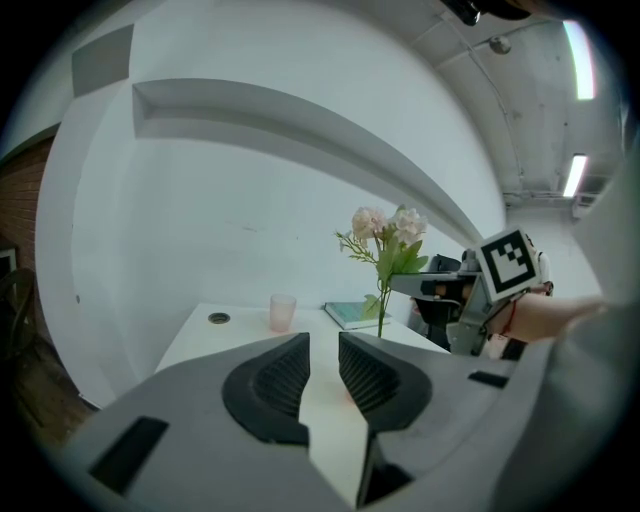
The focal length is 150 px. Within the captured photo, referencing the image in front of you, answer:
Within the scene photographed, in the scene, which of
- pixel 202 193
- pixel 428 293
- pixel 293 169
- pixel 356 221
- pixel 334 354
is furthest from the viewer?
pixel 293 169

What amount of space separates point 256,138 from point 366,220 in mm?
544

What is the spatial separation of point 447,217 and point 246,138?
143.6cm

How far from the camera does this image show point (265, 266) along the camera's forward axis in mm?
535

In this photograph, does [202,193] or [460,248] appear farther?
[460,248]

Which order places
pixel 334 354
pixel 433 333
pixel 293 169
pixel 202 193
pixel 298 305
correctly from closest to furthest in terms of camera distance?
pixel 334 354 < pixel 202 193 < pixel 293 169 < pixel 298 305 < pixel 433 333

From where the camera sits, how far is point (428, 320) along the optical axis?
183 mm

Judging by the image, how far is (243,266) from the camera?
0.504 metres

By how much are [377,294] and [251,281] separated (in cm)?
62.0

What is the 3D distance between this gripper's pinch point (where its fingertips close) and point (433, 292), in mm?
134

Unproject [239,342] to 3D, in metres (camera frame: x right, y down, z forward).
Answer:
(-0.208, 0.221, 0.325)

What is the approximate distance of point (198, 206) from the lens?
0.419m

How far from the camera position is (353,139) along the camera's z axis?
1.723ft

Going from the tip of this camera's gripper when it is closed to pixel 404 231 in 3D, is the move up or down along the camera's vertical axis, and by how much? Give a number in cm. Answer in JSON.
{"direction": "up", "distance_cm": 9.0}

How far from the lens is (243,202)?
0.478 meters

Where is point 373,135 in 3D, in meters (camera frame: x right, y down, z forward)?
(0.198, -0.462, 0.471)

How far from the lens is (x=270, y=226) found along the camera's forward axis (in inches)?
20.70

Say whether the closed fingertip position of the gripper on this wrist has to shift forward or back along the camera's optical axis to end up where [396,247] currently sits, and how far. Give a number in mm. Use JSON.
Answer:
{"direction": "forward", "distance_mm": 104}

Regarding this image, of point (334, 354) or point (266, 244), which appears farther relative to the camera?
point (266, 244)

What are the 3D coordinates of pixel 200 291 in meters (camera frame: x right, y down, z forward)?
(-0.436, 0.129, 0.451)

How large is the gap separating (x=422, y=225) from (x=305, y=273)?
46.5 cm

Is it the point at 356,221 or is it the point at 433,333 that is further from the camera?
the point at 433,333

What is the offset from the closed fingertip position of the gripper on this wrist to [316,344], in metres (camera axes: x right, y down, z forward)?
(-0.022, 0.199, 0.282)

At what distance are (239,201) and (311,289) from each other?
436mm

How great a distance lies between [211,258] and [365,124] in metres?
0.740

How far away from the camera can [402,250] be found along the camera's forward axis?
0.213 meters

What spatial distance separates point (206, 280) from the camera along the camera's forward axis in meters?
0.457
